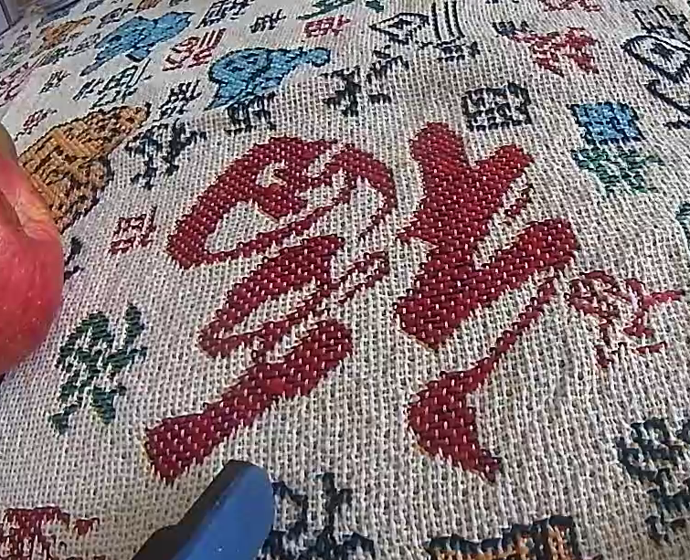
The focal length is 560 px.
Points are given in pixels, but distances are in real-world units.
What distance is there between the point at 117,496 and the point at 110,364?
0.040 metres

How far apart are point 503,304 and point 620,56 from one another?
0.401 ft

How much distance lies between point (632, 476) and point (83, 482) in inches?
5.24

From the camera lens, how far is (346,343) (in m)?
0.138

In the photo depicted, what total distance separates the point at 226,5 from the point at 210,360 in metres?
0.255

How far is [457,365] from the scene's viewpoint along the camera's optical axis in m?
0.127

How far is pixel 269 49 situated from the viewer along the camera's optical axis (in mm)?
252

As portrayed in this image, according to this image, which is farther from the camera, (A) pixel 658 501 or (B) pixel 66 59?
(B) pixel 66 59

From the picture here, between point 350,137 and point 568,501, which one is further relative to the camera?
point 350,137

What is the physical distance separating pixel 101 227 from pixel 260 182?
0.208 ft

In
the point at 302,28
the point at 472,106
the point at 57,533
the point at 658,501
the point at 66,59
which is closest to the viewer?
the point at 658,501

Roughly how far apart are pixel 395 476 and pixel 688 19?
0.791 ft

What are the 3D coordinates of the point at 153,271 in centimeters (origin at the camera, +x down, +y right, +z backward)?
(-0.3, -6.1, -17.1)

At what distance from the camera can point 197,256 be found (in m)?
0.171

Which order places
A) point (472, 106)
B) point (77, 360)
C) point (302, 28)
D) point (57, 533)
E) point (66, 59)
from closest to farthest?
point (57, 533) → point (77, 360) → point (472, 106) → point (302, 28) → point (66, 59)

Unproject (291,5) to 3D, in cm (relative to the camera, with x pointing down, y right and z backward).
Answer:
(-15.2, -3.8, -29.1)

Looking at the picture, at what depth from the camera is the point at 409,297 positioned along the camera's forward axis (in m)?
0.143

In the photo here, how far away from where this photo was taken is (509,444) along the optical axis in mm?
112

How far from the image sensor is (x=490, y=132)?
17.9cm

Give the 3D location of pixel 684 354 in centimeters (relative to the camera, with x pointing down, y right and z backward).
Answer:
(1.7, 7.8, -11.2)

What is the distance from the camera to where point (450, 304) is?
0.454 feet

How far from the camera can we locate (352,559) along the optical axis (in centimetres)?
10.4

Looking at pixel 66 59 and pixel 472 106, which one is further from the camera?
pixel 66 59
